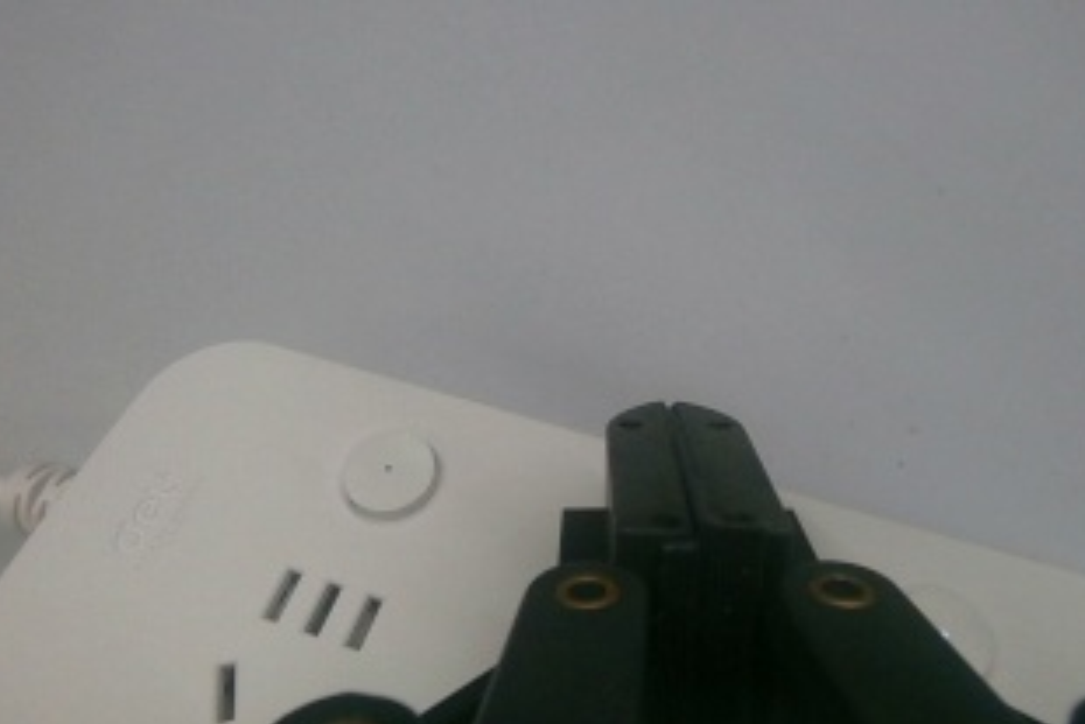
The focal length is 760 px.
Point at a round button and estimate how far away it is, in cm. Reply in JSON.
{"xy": [390, 473], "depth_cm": 11.6}
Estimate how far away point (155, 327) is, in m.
0.169
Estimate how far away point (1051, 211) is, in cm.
19.7
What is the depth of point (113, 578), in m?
0.107
